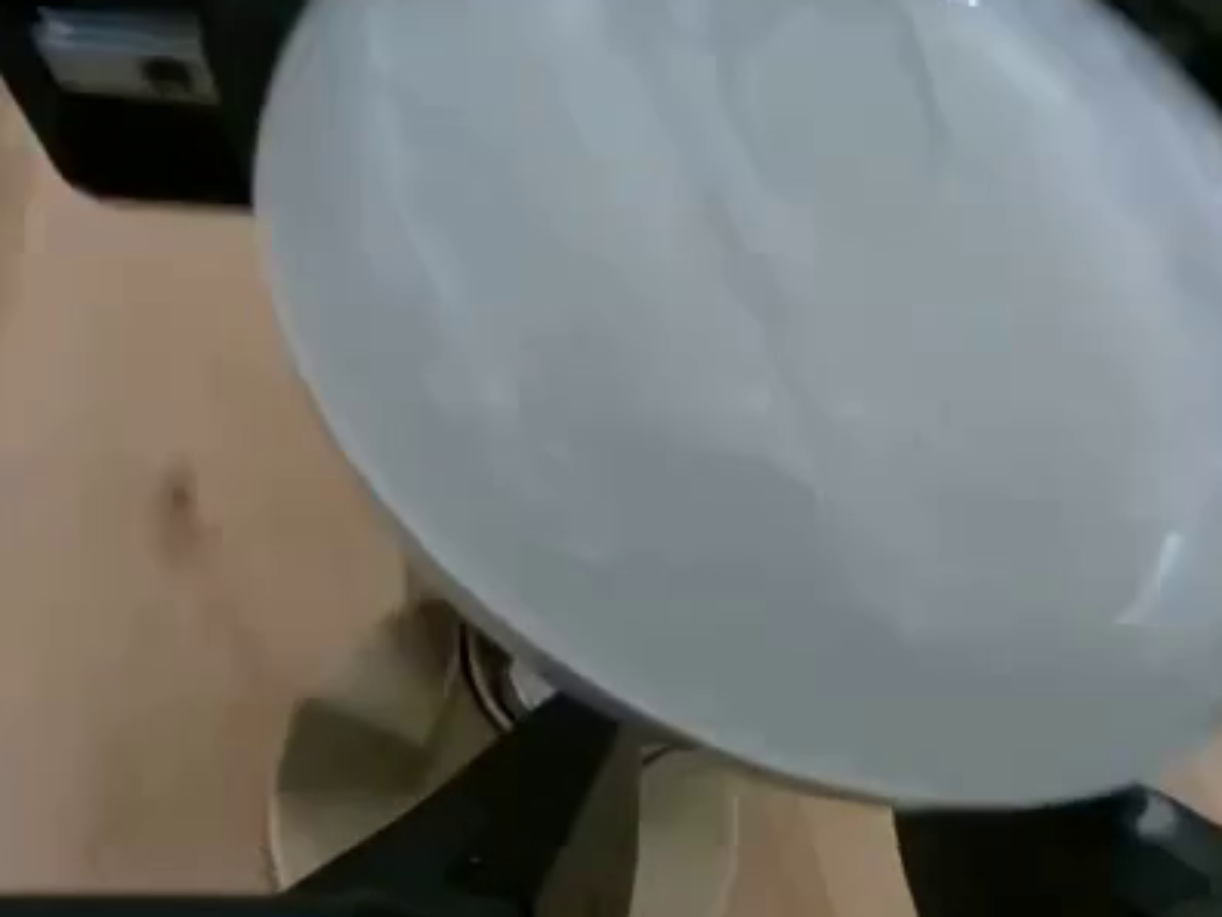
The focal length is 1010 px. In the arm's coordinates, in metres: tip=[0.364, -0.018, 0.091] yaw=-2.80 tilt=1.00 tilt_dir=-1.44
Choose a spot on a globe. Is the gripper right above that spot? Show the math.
Globe: at (806, 362)
Spot straight below the gripper: (770, 680)
Offset right in the image ≈ -0.015 m, ignoring height (the point only appears right of the landing spot because of the viewpoint)
Offset up in the image ≈ 0.001 m
Image right, in the arm's axes = (cos(yaw), sin(yaw)) = (cos(-2.80), sin(-2.80)) = (-0.942, -0.335)
Image up, in the arm's axes = (-sin(yaw), cos(yaw)) = (0.335, -0.942)
Move = offset right · image right + offset up · image up = -0.015 · (-0.942, -0.335) + 0.001 · (0.335, -0.942) = (0.014, 0.004) m
Target = tip + move = (0.364, -0.018) + (0.014, 0.004) = (0.378, -0.014) m
Length of the move = √(0.014² + 0.004²) = 0.015 m
Lined up (within 0.02 m)? 0.015 < 0.02, so yes
